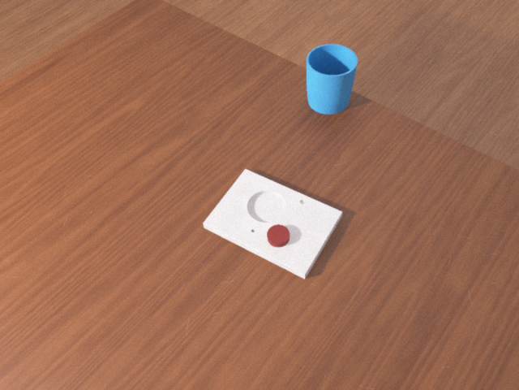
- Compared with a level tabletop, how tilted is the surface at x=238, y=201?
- 0 deg
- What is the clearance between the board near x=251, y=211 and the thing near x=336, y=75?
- 13 cm
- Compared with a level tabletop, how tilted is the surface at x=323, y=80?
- 89 deg
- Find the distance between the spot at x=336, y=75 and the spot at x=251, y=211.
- 19 cm
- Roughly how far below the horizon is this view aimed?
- 54 deg
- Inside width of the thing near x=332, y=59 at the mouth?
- 6 cm
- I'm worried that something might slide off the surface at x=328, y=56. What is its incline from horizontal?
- 88 deg
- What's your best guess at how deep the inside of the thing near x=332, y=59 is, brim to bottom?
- 6 cm
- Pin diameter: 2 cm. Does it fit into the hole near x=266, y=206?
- yep
